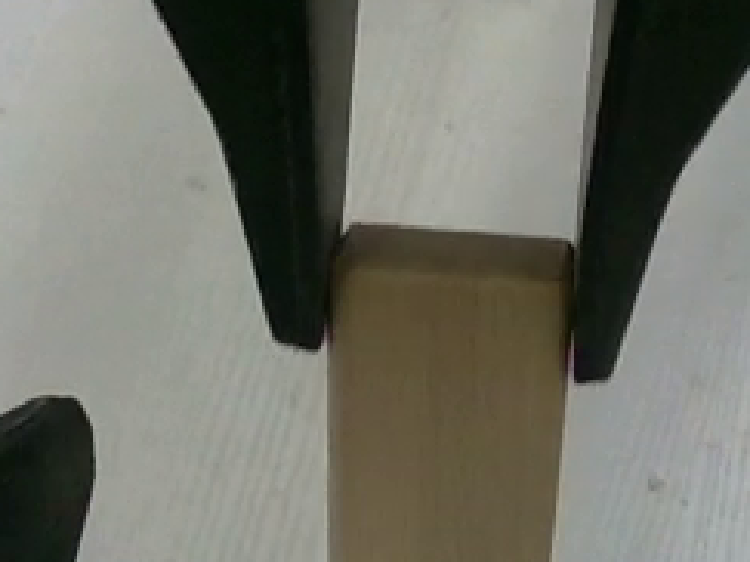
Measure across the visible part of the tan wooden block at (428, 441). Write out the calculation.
True size ≈ 3.0 cm
Opposite edges: (330, 437), (561, 448)
Size in pixels = √((561 - 330)² + (448 - 437)²) = 231 px
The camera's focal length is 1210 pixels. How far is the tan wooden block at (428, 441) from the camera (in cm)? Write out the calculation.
Distance from the camera = focal length × true size / size in pixels = 1210 × 3.0 / 231 = 15.7 cm
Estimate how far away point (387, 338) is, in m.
0.147
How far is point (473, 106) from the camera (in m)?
0.373
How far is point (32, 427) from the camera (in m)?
0.134
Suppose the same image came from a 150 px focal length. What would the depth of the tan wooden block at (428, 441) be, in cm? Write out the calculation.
Distance from the camera = focal length × true size / size in pixels = 150 × 3.0 / 231 = 1.9 cm
